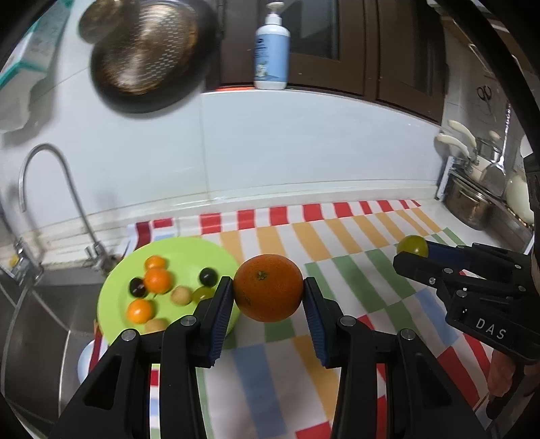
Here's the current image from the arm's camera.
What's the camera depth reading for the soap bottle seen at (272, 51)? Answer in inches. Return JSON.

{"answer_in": 10.2}

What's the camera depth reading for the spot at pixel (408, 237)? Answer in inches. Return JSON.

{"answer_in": 5.6}

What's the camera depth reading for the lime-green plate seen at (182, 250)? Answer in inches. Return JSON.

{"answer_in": 12.6}

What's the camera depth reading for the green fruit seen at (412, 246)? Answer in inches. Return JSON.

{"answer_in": 5.3}

